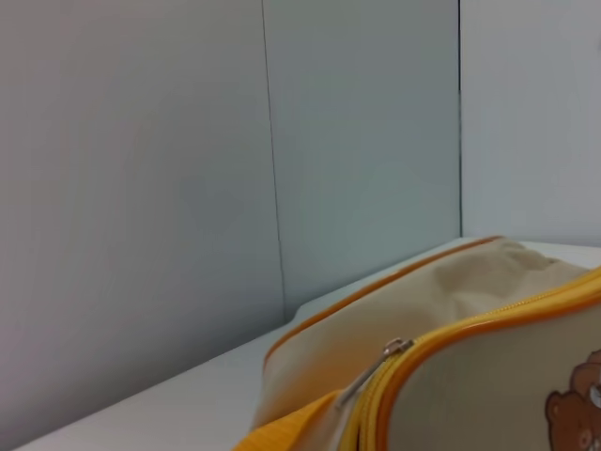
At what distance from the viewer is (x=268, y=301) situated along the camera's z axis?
0.68 metres

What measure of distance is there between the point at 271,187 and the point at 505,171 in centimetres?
46.5

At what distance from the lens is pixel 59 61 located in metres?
0.47

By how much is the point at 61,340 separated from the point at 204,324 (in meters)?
0.16

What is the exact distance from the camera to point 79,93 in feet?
1.59

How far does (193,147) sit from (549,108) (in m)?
0.58

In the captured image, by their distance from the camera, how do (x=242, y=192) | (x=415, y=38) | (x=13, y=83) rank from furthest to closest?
(x=415, y=38) → (x=242, y=192) → (x=13, y=83)

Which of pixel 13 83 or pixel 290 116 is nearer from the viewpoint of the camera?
pixel 13 83

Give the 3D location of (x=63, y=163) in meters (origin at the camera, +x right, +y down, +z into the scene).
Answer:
(-0.192, -0.054, 0.481)

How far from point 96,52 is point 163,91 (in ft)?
0.24

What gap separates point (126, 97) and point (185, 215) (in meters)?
0.13

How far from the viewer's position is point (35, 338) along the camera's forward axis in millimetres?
480

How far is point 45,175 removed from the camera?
47.1 centimetres

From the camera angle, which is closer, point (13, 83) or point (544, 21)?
point (13, 83)

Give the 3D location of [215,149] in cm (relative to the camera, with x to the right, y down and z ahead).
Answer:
(-8.2, -8.2, 59.9)

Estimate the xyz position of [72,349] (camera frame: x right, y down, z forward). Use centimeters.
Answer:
(-19.4, 10.6, 50.5)

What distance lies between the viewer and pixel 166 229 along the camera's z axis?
0.56m

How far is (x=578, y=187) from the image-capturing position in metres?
0.86

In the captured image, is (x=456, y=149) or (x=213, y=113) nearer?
(x=213, y=113)

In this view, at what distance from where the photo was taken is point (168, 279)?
573mm

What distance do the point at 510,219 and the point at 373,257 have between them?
0.889 feet

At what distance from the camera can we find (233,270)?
0.64 metres

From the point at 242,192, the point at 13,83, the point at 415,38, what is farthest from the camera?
the point at 415,38
